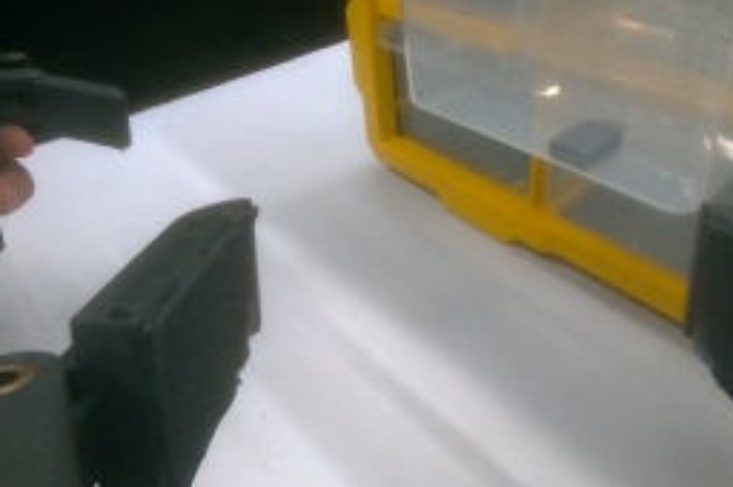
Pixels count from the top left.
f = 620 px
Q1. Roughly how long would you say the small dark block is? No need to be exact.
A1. 20 mm

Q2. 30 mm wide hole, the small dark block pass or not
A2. yes

